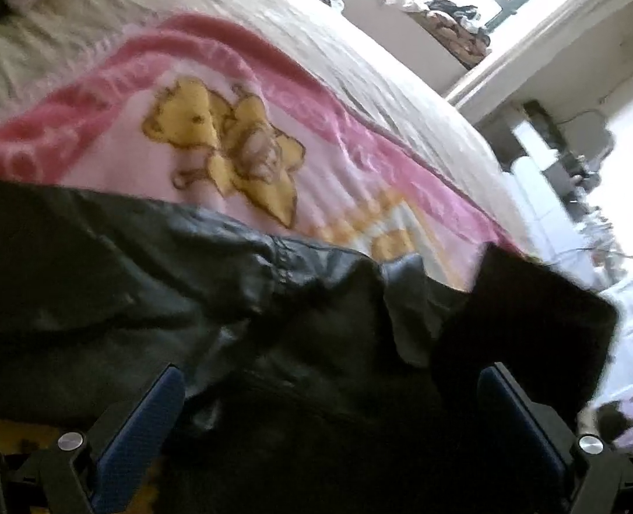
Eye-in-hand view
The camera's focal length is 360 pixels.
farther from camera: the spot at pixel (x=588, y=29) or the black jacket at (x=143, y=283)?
the spot at pixel (x=588, y=29)
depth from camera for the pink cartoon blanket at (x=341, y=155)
504mm
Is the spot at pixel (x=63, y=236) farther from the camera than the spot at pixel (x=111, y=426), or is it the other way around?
the spot at pixel (x=63, y=236)
